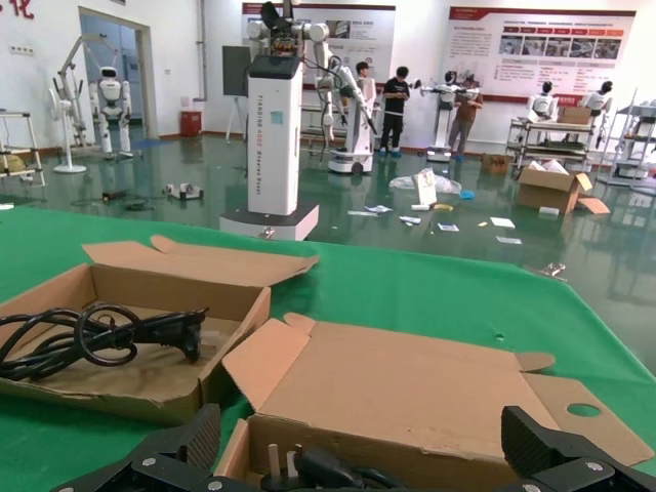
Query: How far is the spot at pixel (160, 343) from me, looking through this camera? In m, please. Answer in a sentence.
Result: From the viewpoint of this photo, the spot at pixel (160, 343) is 0.41 meters away.
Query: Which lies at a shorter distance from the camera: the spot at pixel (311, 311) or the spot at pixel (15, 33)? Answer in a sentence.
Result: Between the spot at pixel (15, 33) and the spot at pixel (311, 311), the nearer to the camera turns out to be the spot at pixel (311, 311).
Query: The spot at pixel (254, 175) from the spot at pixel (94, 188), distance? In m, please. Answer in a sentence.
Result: distance from the spot at pixel (254, 175) to the spot at pixel (94, 188) is roughly 2.81 meters
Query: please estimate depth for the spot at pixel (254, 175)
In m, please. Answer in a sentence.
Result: From the lens, the spot at pixel (254, 175) is about 2.54 meters away.
